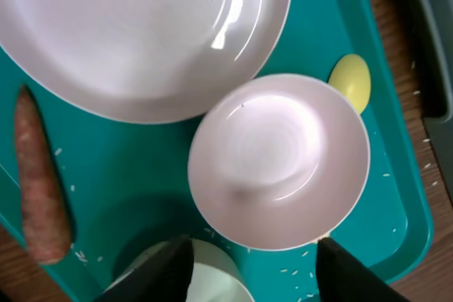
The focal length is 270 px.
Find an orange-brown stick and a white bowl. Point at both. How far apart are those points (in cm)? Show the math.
Orange-brown stick: at (45, 221), depth ≈ 18.8 cm
White bowl: at (142, 59), depth ≈ 18.3 cm
Offset across the image ≈ 13.0 cm
Depth offset = 18.8 − 18.3 = 0.5 cm
Total distance = √(offset across the image² + depth offset²) = √(13.0² + 0.5²) = 13.0 cm
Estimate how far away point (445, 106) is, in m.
0.204
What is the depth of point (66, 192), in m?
0.206
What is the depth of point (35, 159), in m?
0.182
